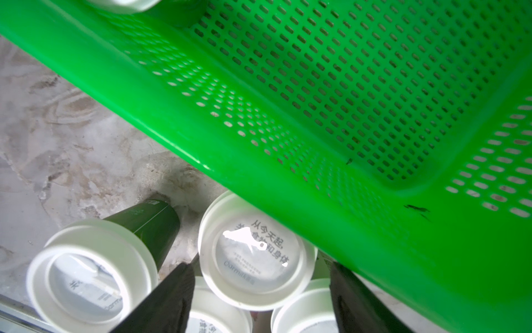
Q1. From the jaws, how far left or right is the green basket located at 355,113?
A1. right: 7.7 centimeters

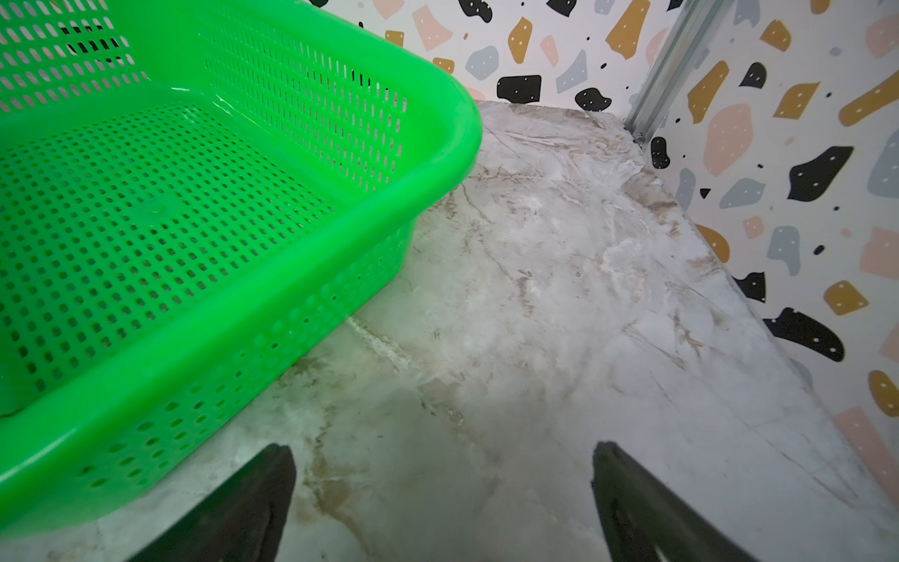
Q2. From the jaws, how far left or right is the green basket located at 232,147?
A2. left: 17.6 centimeters

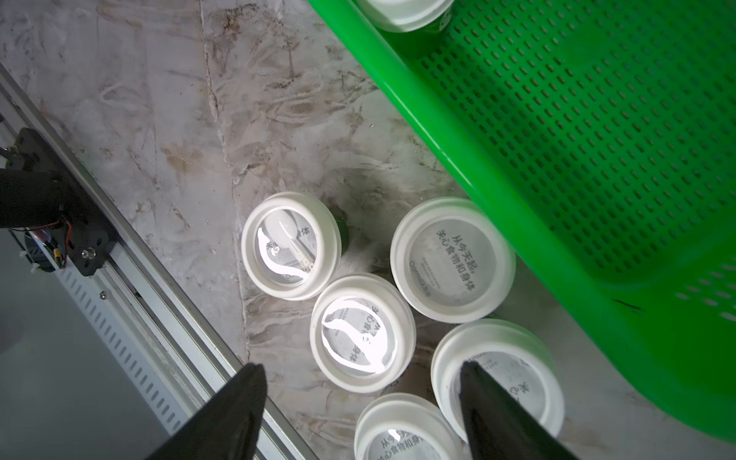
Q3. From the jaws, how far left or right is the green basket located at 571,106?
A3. right: 15.3 centimeters

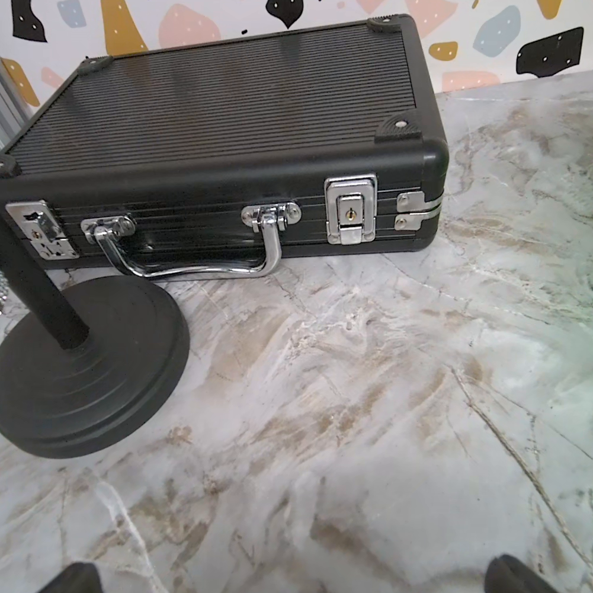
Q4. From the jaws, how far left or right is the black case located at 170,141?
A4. left: 7.5 centimeters

